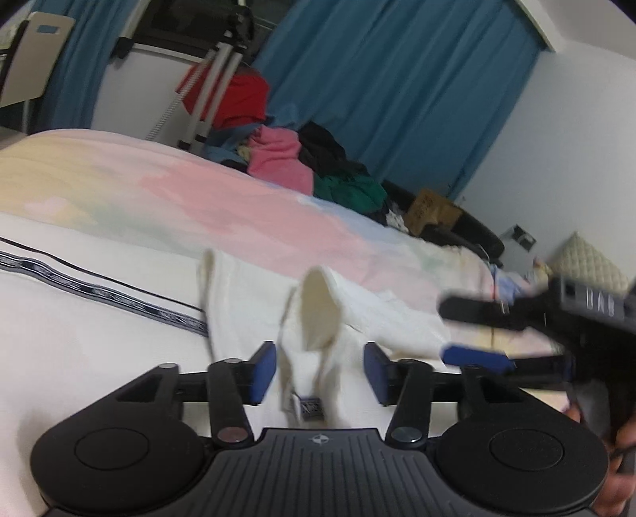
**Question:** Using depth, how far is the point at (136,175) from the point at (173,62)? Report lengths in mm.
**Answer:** 1328

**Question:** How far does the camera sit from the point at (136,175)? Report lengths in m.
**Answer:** 0.350

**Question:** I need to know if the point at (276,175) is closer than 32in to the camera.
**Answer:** No

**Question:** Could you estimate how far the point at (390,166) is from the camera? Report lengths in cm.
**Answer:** 172.8

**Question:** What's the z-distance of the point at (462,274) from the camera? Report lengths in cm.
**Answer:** 75.9

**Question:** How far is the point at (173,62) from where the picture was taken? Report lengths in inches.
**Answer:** 43.6

